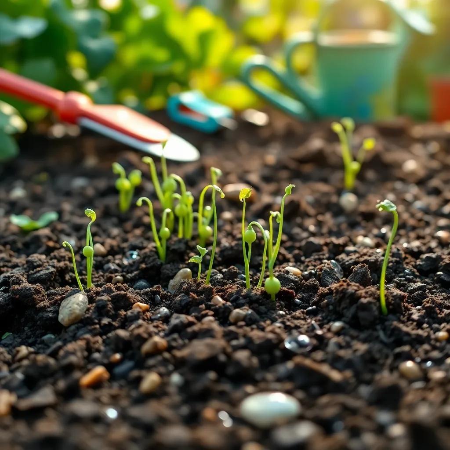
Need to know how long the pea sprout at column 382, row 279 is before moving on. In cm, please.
roughly 5.5 cm

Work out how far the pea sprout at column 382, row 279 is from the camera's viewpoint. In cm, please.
roughly 42.7 cm

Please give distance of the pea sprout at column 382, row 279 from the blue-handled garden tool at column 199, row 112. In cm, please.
roughly 31.4 cm

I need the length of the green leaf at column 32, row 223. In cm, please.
roughly 2.9 cm

